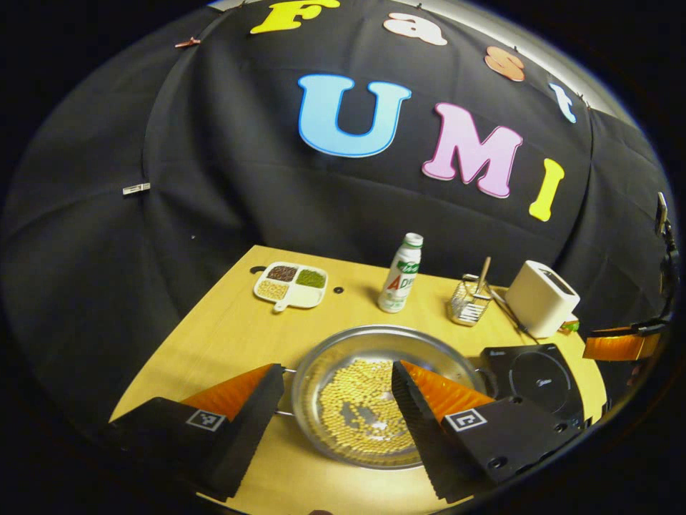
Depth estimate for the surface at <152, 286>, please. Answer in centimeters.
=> about 58.1 cm
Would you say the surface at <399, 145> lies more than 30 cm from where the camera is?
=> yes
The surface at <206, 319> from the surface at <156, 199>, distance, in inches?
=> about 21.1 in
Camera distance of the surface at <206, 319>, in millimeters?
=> about 379 mm
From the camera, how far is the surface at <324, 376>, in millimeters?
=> about 312 mm
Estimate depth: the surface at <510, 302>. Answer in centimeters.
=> about 57.2 cm
